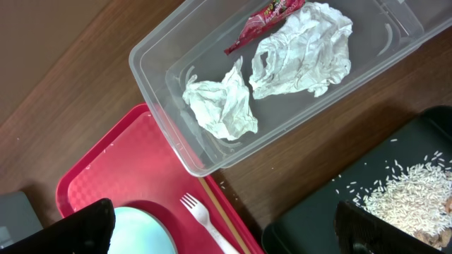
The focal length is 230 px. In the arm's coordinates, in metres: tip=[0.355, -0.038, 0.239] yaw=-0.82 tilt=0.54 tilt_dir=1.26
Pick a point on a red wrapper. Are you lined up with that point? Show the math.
Red wrapper: pixel (255, 22)
Where the gripper would land: (272, 157)
Gap right in the image ≈ -0.021 m
Gap up in the image ≈ 0.191 m
Image right, in the arm's axes = (cos(yaw), sin(yaw)) = (cos(-0.82), sin(-0.82)) = (0.682, -0.731)
Image up, in the arm's axes = (-sin(yaw), cos(yaw)) = (0.731, 0.682)
Move = gap right * image right + gap up * image up = -0.021 * (0.682, -0.731) + 0.191 * (0.731, 0.682) = (0.125, 0.146) m
New position = tip + move = (0.355, -0.038) + (0.125, 0.146) = (0.480, 0.108) m
Distance to move = sqrt(0.125^2 + 0.146^2) = 0.192 m
Lined up (within 0.02 m)? 0.192 >= 0.02, so no
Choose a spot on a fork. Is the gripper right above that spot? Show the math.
Fork: pixel (195, 207)
Where the gripper would land: (272, 157)
Gap right in the image ≈ -0.120 m
Gap up in the image ≈ -0.082 m
Image right, in the arm's axes = (cos(yaw), sin(yaw)) = (cos(-0.82), sin(-0.82)) = (0.682, -0.731)
Image up, in the arm's axes = (-sin(yaw), cos(yaw)) = (0.731, 0.682)
Move = gap right * image right + gap up * image up = -0.120 * (0.682, -0.731) + (-0.082) * (0.731, 0.682) = (-0.142, 0.032) m
New position = tip + move = (0.355, -0.038) + (-0.142, 0.032) = (0.213, -0.006) m
Distance to move = sqrt((-0.142)^2 + 0.032^2) = 0.146 m
Lined up (within 0.02 m)? 0.146 >= 0.02, so no
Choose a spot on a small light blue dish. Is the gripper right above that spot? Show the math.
Small light blue dish: pixel (140, 237)
Where the gripper would land: (272, 157)
Gap right in the image ≈ -0.226 m
Gap up in the image ≈ -0.146 m
Image right, in the arm's axes = (cos(yaw), sin(yaw)) = (cos(-0.82), sin(-0.82)) = (0.682, -0.731)
Image up, in the arm's axes = (-sin(yaw), cos(yaw)) = (0.731, 0.682)
Move = gap right * image right + gap up * image up = -0.226 * (0.682, -0.731) + (-0.146) * (0.731, 0.682) = (-0.261, 0.066) m
New position = tip + move = (0.355, -0.038) + (-0.261, 0.066) = (0.094, 0.028) m
Distance to move = sqrt((-0.261)^2 + 0.066^2) = 0.269 m
Lined up (within 0.02 m)? 0.269 >= 0.02, so no
